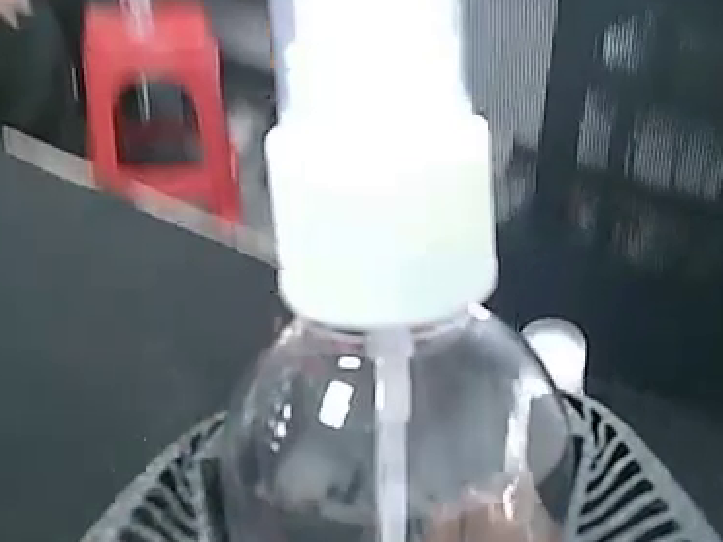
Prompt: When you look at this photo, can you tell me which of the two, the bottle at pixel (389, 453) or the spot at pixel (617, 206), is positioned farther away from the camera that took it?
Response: The spot at pixel (617, 206)

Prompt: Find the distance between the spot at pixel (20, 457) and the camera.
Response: Approx. 0.438 m

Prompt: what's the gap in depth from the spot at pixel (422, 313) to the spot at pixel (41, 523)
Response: Approx. 0.302 m

